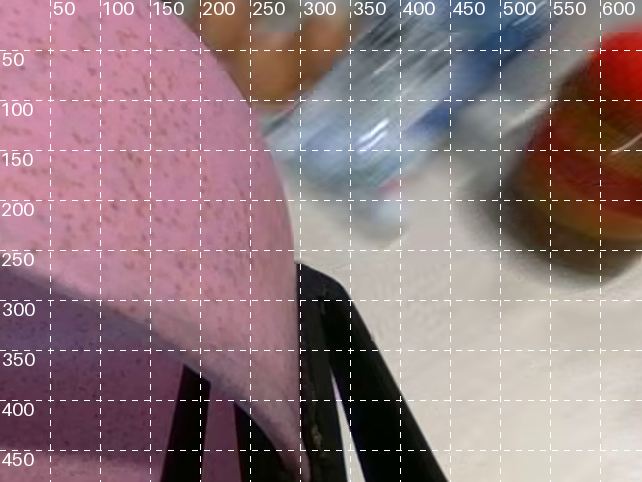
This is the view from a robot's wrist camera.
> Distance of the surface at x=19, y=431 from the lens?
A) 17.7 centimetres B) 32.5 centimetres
A) 17.7 centimetres
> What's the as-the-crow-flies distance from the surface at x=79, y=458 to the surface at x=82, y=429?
0.7 centimetres
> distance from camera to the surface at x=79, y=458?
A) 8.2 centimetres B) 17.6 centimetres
B) 17.6 centimetres
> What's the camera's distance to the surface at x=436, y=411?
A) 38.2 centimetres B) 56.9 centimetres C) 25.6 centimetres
A) 38.2 centimetres
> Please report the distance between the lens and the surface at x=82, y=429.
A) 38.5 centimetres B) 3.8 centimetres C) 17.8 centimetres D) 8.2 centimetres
C) 17.8 centimetres
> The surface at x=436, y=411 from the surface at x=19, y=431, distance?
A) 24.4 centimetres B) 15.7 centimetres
A) 24.4 centimetres
